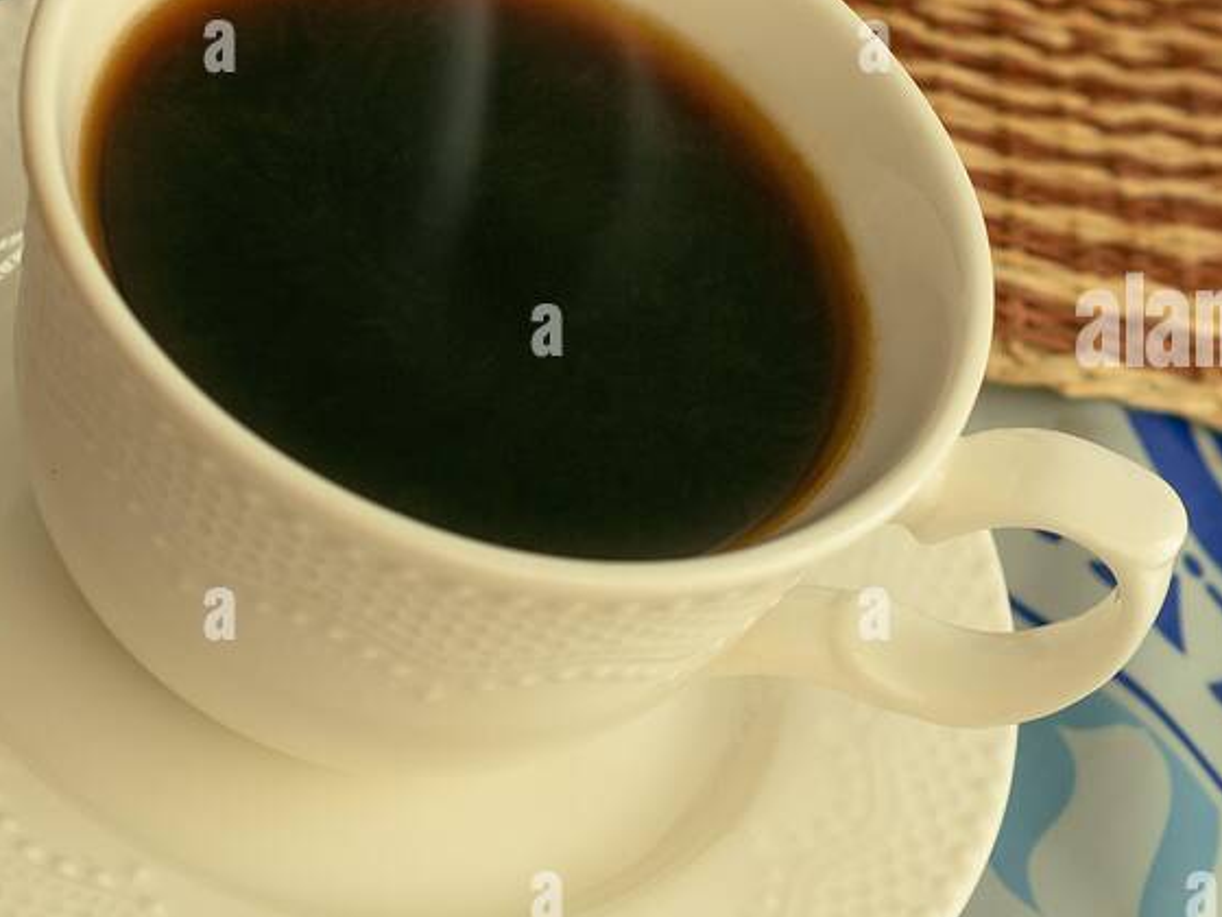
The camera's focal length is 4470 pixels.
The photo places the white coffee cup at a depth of 35 cm.
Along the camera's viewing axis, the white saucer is 38 cm out.
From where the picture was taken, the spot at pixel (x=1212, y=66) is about 52 cm away.
